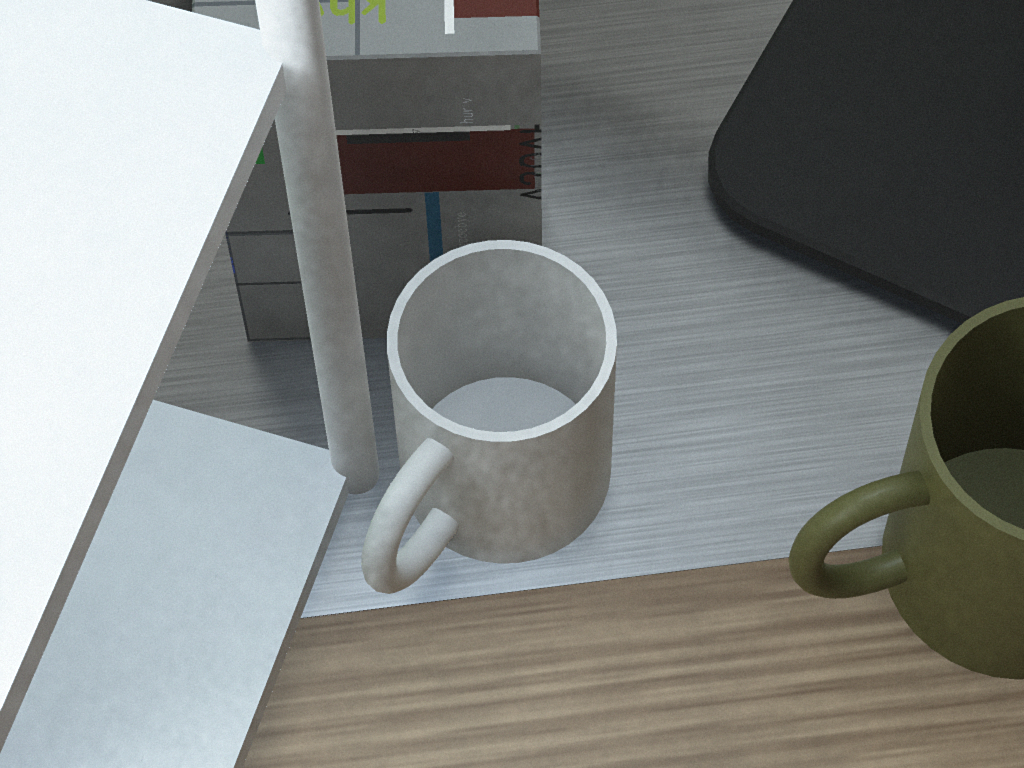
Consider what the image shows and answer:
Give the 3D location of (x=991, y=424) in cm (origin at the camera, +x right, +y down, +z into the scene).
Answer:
(14.5, 1.2, 80.7)

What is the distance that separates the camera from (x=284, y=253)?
79.9cm

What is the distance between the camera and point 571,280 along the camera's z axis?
0.767m

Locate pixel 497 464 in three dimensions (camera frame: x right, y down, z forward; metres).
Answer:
(-0.004, 0.023, 0.750)

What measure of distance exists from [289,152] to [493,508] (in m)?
0.162

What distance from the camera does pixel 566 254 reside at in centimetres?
86.1

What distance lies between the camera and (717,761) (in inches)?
30.74

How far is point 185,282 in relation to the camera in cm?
59.1

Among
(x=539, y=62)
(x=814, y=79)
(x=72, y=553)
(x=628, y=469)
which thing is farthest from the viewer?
(x=814, y=79)

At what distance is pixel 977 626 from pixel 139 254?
29.3cm

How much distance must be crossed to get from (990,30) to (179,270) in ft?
1.273

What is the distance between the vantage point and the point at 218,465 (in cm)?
81.5

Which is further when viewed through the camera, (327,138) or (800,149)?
(800,149)

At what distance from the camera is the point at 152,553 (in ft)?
2.629

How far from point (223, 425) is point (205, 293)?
5.6 cm

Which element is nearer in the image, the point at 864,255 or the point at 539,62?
the point at 539,62

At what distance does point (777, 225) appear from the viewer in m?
0.854

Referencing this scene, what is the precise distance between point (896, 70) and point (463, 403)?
18.6 centimetres

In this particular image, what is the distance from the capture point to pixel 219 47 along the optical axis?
0.620 m

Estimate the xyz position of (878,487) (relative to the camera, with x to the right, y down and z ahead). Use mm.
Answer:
(100, 28, 730)

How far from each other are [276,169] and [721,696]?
203 millimetres

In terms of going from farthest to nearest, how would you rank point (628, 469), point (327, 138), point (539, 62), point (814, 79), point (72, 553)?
point (814, 79) > point (628, 469) > point (539, 62) > point (327, 138) > point (72, 553)
